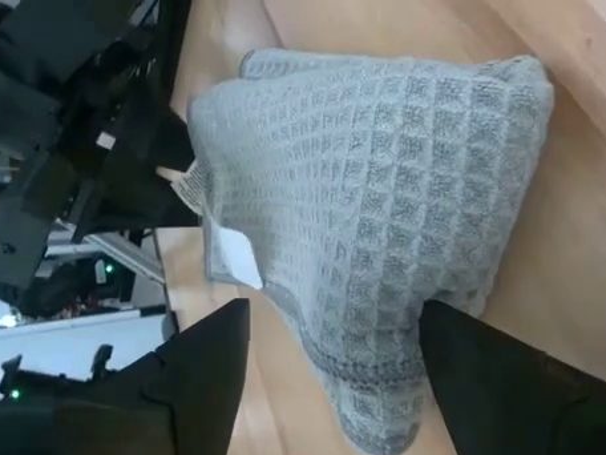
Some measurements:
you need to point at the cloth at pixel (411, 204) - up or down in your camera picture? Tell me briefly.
Up, in its own frame.

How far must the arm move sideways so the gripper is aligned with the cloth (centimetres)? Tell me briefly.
1.4 centimetres right to line up with the cloth.

